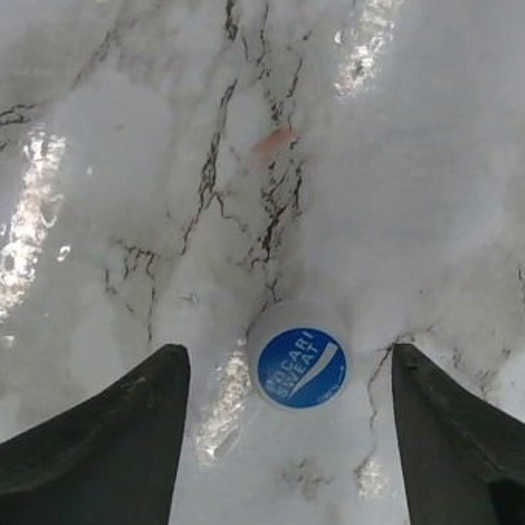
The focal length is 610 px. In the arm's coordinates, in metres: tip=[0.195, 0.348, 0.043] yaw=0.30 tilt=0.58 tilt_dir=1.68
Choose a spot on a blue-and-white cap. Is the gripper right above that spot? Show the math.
Blue-and-white cap: pixel (301, 366)
Spot straight below the gripper: (282, 335)
Offset right in the picture ≈ 0.005 m
Offset up in the picture ≈ -0.009 m
Picture right, in the arm's axes = (cos(yaw), sin(yaw)) = (cos(0.30), sin(0.30)) = (0.955, 0.296)
Picture up, in the arm's axes = (-sin(yaw), cos(yaw)) = (-0.296, 0.955)
Move = offset right × picture right + offset up × picture up = 0.005 × (0.955, 0.296) + (-0.009) × (-0.296, 0.955) = (0.007, -0.007) m
New position = tip + move = (0.195, 0.348) + (0.007, -0.007) = (0.202, 0.341) m
Length of the move = √(0.007² + (-0.007)²) = 0.010 m
Lined up (within 0.02 m)? 0.010 < 0.02, so yes
